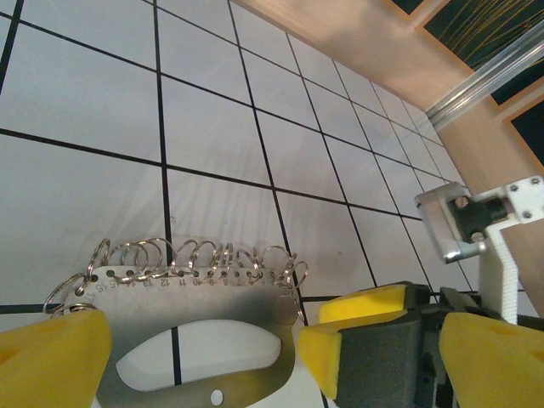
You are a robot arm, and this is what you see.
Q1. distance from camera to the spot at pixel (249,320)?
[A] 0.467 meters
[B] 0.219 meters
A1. [B]

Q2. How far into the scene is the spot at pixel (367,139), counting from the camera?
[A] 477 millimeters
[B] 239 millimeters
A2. [A]

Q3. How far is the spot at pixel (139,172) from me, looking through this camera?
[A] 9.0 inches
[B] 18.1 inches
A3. [A]

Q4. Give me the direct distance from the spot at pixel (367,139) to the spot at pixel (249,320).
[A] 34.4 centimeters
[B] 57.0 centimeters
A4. [A]

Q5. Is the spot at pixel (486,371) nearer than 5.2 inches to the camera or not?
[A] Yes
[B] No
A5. [A]

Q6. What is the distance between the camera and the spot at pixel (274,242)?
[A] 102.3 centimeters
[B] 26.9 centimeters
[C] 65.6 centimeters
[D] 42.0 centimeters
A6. [B]

